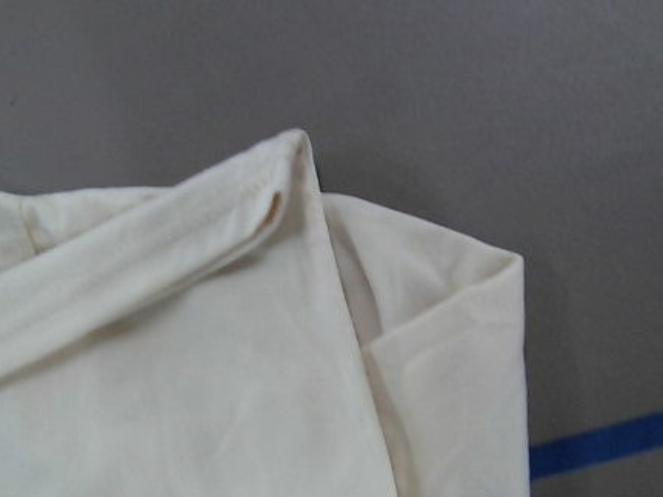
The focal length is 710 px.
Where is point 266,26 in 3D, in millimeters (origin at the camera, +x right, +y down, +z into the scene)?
(-22, -77, 253)

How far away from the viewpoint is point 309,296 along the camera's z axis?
0.747ft

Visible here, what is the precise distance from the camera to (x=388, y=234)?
21.8 centimetres

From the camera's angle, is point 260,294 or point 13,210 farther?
point 13,210

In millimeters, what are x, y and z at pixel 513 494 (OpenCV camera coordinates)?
(51, 70, 197)

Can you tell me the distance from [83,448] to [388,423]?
0.116 meters

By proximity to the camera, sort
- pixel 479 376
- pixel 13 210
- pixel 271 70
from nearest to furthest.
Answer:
pixel 479 376, pixel 271 70, pixel 13 210

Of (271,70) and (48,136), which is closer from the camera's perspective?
(271,70)

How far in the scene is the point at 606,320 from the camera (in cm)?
20.6

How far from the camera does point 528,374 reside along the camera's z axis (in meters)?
0.211

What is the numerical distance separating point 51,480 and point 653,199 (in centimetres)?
22.4

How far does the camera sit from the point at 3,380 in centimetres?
27.0

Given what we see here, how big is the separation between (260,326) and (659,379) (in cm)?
12.2

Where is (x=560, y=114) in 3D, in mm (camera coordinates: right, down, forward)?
(69, -40, 216)

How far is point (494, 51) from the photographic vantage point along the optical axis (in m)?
0.224

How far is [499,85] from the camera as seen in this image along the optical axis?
0.731ft

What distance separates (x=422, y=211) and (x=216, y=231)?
0.070m

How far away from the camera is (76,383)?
25.8cm

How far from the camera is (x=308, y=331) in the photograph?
0.741 feet

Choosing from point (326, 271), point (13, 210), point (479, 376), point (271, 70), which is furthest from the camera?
point (13, 210)

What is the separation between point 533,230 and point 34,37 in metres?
0.208

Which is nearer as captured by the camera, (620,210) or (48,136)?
(620,210)
